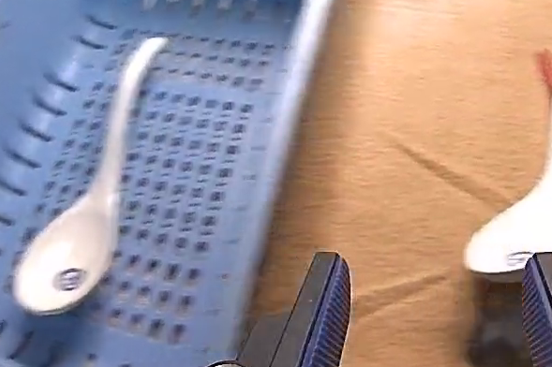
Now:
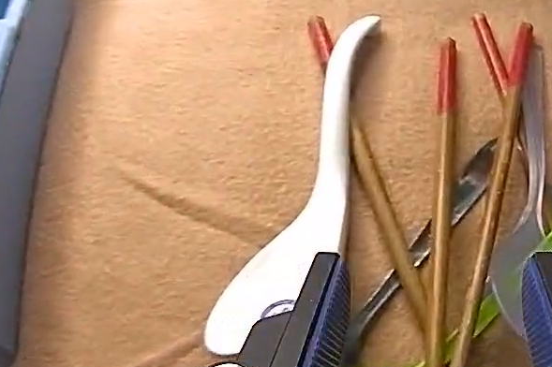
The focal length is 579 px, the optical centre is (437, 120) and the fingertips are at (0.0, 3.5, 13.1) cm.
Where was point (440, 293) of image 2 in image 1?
out of view
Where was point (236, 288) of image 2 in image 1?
[486, 237]
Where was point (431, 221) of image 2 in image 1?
out of view
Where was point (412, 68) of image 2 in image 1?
out of view
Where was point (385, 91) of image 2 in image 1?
out of view
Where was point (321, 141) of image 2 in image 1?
out of view
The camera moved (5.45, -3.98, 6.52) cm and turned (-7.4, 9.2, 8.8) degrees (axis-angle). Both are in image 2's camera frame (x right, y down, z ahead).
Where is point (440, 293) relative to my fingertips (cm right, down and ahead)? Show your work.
Same point in image 1: out of view, so can't triangulate
Estimated depth ≈ 19.8 cm
Right of the camera ≈ 0.1 cm
Down from the camera ≈ 6.1 cm
Offset = (right, down, depth) - fingertips = (0.1, 6.1, 19.8) - (0.0, 3.5, 13.1) = (0.1, 2.6, 6.7) cm
Is that point where the fingertips would close? no
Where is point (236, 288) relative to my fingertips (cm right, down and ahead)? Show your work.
Same point in image 1: (486, 237)
Lens distortion: too large to triangulate
Estimated depth ≈ 18.2 cm
Right of the camera ≈ -6.8 cm
Down from the camera ≈ 5.7 cm
Offset = (right, down, depth) - fingertips = (-6.8, 5.7, 18.2) - (0.0, 3.5, 13.1) = (-6.8, 2.2, 5.1) cm
Is that point where the fingertips would close? no
